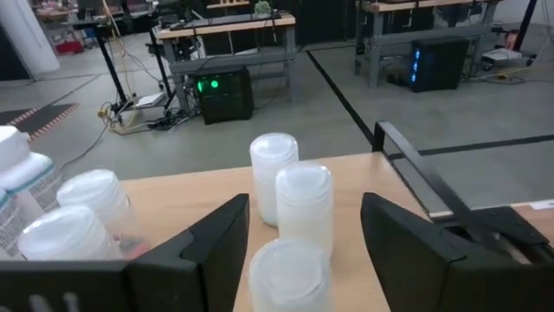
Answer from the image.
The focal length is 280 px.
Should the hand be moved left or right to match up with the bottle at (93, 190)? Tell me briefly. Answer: The bottle at (93, 190) lies to the gripper's left.
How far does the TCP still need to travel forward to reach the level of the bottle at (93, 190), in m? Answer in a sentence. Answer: The bottle at (93, 190) lies ahead of the gripper tips, along the gripper axis, by 0.049 m.
